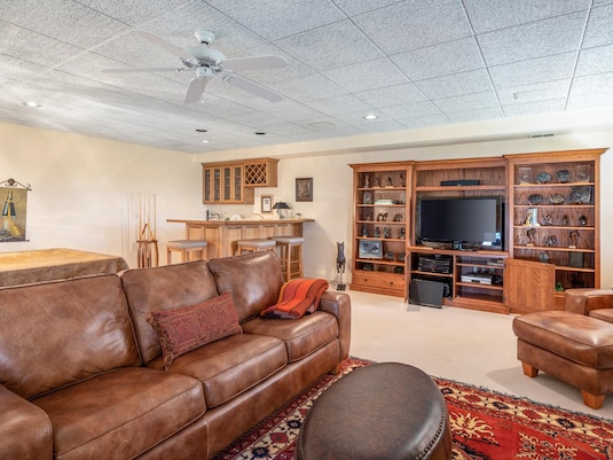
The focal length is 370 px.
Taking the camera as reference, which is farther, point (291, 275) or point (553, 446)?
point (291, 275)

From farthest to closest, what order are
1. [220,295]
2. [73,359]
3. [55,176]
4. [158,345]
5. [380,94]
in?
[55,176] > [380,94] > [220,295] > [158,345] > [73,359]

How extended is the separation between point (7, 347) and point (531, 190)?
556cm

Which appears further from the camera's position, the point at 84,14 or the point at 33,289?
the point at 84,14

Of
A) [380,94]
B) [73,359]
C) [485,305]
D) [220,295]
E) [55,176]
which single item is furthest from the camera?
[55,176]

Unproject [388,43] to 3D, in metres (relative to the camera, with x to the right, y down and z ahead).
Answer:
(0.59, -1.33, 2.60)

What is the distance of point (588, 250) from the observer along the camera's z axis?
433 centimetres

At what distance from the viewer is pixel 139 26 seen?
2.49 meters

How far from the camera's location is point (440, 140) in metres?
5.16

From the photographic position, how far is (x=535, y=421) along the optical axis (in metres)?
2.22

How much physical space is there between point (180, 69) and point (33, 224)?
440 cm

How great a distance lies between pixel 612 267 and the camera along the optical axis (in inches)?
175

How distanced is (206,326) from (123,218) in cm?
520

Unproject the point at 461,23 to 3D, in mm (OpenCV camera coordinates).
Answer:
(994, -1322, 2320)

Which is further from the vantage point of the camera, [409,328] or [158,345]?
[409,328]

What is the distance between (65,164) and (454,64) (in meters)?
5.76

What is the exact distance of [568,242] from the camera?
4.72 meters

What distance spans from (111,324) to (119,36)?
1964mm

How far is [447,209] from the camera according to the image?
518 cm

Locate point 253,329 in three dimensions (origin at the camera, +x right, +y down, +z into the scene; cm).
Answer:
(-36, 69, 256)

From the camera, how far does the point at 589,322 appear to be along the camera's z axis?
265 cm

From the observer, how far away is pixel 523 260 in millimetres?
4569

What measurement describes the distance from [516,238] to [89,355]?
5047mm
